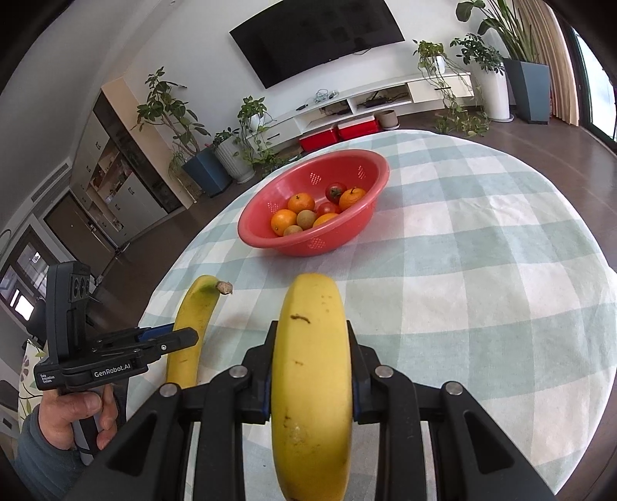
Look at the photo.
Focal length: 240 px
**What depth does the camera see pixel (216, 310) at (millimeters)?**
Pixel (216, 310) appears at a camera distance of 290 millimeters.

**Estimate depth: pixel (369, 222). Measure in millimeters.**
In camera coordinates, pixel (369, 222) has a depth of 270 millimeters.

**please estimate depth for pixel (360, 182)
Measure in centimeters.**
Relative to the camera, pixel (360, 182) sits at a depth of 30.8 centimeters.

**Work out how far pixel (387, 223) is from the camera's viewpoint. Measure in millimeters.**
Pixel (387, 223) lies at roughly 255 millimeters from the camera.

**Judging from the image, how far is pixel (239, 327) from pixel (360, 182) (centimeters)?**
In the real scene, pixel (239, 327) and pixel (360, 182) are separated by 24.5 centimeters, point to point.

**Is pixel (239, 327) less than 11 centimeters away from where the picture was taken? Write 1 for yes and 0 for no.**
0

